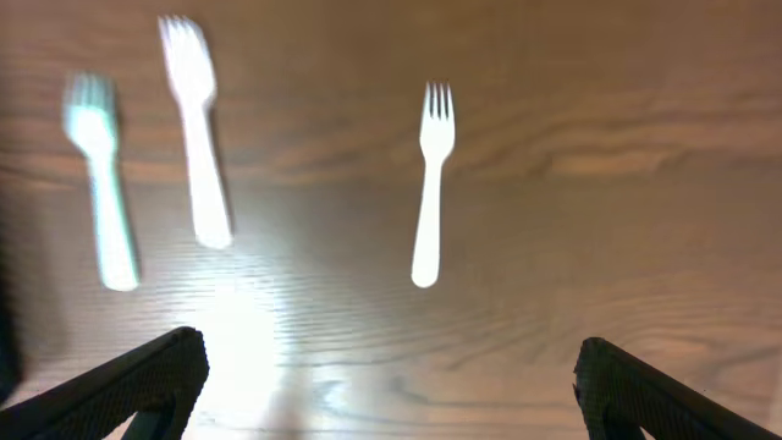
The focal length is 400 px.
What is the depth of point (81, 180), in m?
0.287
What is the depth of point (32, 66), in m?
0.265
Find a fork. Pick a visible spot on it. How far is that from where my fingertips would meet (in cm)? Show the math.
Where the fingertips would meet: at (386, 364), depth ≈ 9.5 cm
Fork: at (438, 121), depth ≈ 29.8 cm
Forward = object depth − fingertip depth = 29.8 − 9.5 = 20.3 cm
Right of the fingertips ≈ 3.8 cm
Down from the fingertips ≈ -10.8 cm
Distance = √(forward² + right² + down²) = √(20.3² + 3.8² + (-10.8)²) = 23.3 cm
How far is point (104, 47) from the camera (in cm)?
26.6
